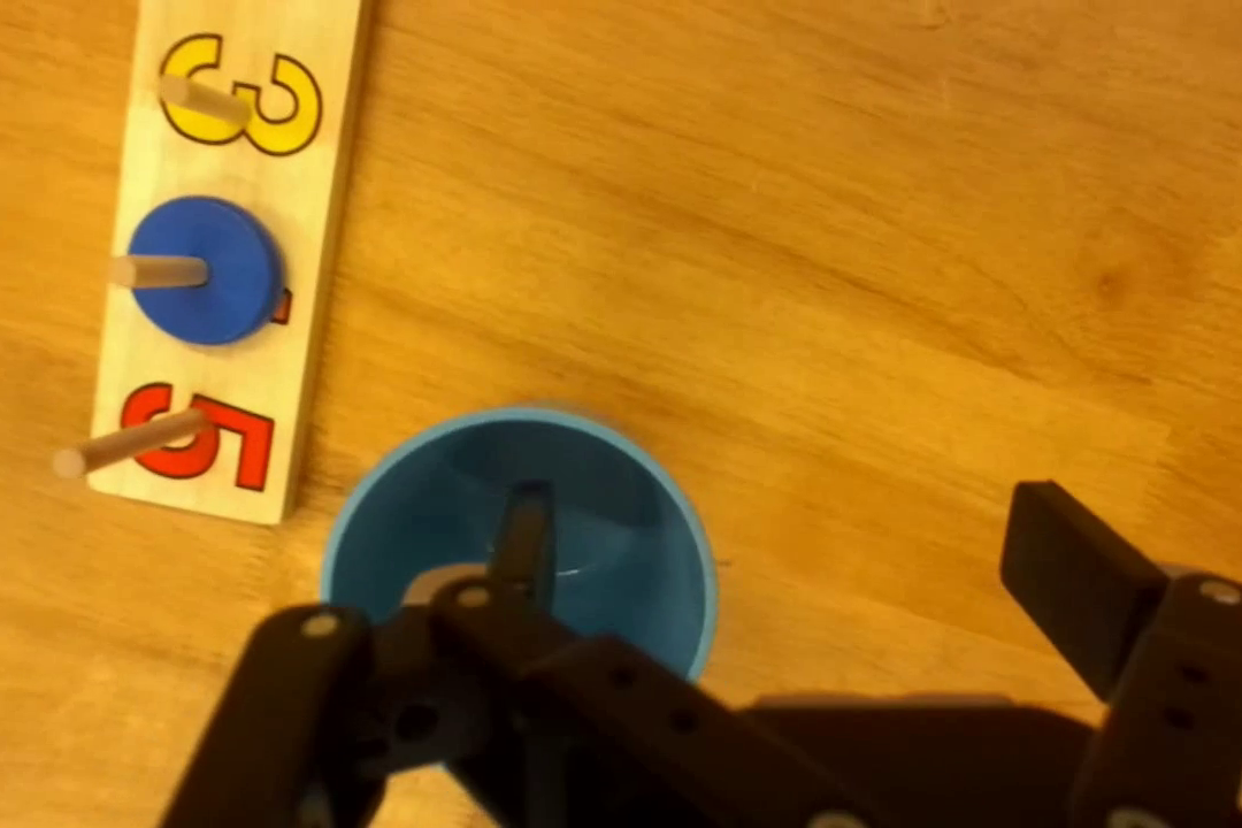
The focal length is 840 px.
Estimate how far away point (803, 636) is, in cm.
26.2
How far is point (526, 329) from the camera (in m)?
0.246
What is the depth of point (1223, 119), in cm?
23.6
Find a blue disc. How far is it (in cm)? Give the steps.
Position in the image: (229, 305)
Endpoints: (201, 196), (213, 345)
Size in pixels = √((213 − 201)² + (345 − 196)²) = 149 px
Real size ≈ 3.9 cm
Distance from the camera = focal length × real size / size in pixels = 840 × 3.9 / 149 = 22.0 cm
